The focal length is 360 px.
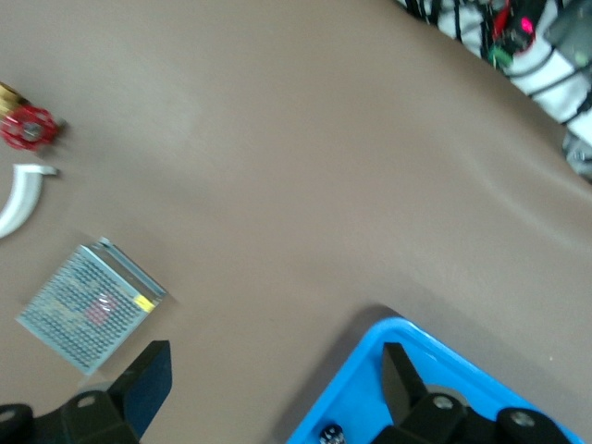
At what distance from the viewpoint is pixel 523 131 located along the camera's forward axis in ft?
1.41

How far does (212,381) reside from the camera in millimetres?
435

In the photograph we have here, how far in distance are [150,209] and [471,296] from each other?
1.320ft

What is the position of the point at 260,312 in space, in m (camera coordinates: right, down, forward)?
(-0.046, 0.104, 0.432)

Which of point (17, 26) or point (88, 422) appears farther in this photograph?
point (17, 26)

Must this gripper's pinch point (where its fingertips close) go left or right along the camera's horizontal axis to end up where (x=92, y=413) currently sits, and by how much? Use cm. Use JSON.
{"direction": "left", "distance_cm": 4.7}

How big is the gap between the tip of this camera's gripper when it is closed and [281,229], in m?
0.27

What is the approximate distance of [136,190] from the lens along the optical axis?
0.41 m

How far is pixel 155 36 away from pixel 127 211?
0.20 metres

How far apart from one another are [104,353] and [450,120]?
0.47 m

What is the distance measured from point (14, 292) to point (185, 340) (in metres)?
0.20

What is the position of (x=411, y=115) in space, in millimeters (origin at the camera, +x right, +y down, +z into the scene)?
(132, -131, 421)

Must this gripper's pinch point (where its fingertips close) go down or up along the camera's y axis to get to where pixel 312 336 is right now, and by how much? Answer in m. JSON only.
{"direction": "down", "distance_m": 0.072}

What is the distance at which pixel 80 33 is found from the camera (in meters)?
0.40

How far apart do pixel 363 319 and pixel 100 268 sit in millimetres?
305

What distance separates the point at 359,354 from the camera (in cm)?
40.9

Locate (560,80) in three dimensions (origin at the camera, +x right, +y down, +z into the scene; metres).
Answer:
(0.313, -0.174, 0.426)

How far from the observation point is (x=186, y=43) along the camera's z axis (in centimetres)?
40.1

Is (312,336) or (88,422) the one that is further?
(312,336)

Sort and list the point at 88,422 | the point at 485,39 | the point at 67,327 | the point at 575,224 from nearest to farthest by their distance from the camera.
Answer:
the point at 88,422
the point at 67,327
the point at 485,39
the point at 575,224

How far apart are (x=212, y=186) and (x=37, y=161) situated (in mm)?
199

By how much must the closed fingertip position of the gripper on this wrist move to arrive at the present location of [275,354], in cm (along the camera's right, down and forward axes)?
(-1.9, 9.5, 27.3)

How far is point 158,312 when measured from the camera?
0.42 m

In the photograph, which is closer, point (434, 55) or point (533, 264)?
point (434, 55)

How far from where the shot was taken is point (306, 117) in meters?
0.41

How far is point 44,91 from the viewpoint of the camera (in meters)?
0.40

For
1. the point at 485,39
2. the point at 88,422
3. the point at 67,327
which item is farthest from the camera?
the point at 485,39
